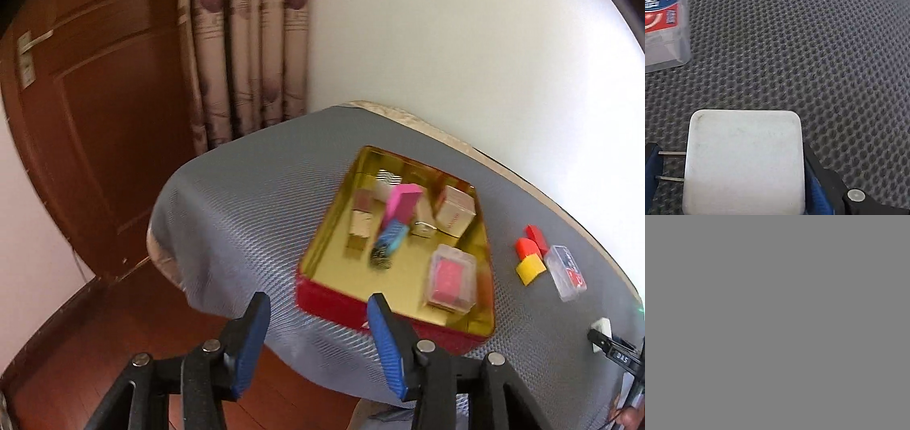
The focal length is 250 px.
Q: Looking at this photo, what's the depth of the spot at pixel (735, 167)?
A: Approximately 8.9 centimetres
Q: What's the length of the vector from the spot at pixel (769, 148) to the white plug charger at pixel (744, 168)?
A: Approximately 1.3 centimetres
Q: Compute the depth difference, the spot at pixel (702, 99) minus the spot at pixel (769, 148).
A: Approximately 5.0 centimetres
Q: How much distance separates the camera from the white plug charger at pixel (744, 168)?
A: Approximately 9.0 centimetres
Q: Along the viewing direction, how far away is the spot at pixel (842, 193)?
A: Approximately 8.2 centimetres
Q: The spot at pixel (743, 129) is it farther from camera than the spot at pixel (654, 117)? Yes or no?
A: No
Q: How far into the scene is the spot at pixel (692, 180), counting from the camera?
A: Approximately 8.5 centimetres
